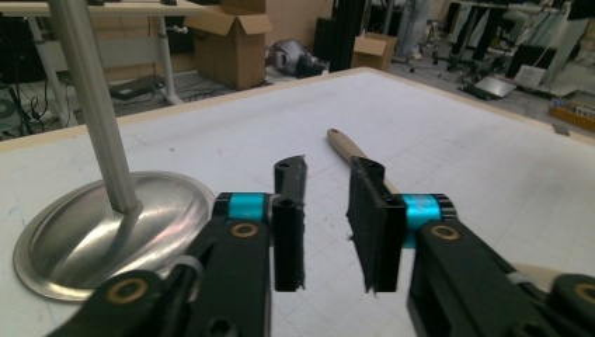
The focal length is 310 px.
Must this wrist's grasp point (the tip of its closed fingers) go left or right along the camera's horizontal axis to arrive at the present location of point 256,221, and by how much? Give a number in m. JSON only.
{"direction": "left", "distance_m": 0.020}

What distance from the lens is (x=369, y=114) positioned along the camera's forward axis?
1.643 ft

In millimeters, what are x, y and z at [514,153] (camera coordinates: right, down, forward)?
(306, -21, 427)

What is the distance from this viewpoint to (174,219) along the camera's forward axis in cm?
25.7

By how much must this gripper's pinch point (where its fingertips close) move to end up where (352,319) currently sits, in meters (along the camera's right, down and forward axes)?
(0.027, 0.093, 0.089)

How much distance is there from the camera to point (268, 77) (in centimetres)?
253.0

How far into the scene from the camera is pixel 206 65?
2.461 meters

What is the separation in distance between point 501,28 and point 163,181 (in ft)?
14.944

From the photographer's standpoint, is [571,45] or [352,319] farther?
[571,45]

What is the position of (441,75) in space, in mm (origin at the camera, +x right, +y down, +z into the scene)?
(1539, -1000, 3250)

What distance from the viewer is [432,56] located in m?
3.638

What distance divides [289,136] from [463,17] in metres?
4.086

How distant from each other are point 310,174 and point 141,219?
0.174m

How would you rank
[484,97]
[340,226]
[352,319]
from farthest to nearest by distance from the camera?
[484,97] → [340,226] → [352,319]

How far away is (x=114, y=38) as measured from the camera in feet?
5.624

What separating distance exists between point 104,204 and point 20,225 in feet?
0.212

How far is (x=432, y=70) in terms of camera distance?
337.2 centimetres

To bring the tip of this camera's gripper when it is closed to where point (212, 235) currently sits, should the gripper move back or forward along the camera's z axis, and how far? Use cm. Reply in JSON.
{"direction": "back", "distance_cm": 3.9}

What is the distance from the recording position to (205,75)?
99.59 inches

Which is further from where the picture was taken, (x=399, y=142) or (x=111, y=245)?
(x=399, y=142)

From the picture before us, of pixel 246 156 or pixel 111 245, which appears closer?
pixel 111 245

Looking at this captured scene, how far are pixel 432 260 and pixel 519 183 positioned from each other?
0.384 meters

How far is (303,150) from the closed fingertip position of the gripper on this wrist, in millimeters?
272

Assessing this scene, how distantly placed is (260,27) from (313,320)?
7.353 feet

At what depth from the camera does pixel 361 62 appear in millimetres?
2742

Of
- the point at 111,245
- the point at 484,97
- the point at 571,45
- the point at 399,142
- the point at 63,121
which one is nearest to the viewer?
the point at 111,245

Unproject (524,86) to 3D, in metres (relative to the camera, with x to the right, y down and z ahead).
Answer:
(2.275, -0.824, 3.036)
